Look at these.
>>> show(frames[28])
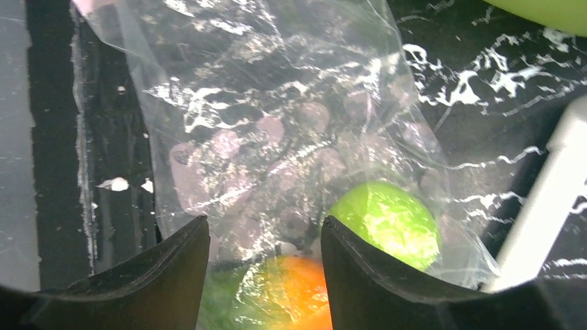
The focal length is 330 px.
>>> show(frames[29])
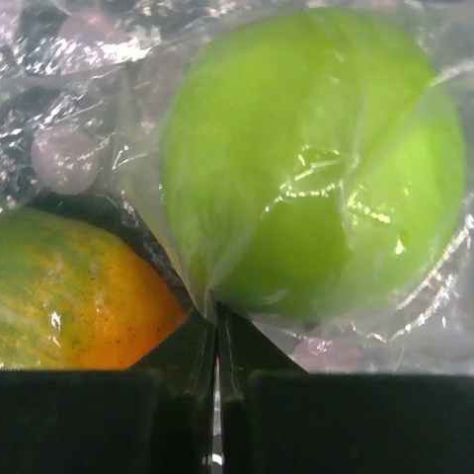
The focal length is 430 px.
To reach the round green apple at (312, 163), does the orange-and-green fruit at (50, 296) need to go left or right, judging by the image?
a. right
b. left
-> a.
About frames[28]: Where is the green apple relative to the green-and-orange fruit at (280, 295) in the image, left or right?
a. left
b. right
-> b.
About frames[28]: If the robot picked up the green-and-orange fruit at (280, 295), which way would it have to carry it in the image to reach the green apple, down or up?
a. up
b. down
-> a.
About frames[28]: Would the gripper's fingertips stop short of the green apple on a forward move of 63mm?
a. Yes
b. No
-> b.
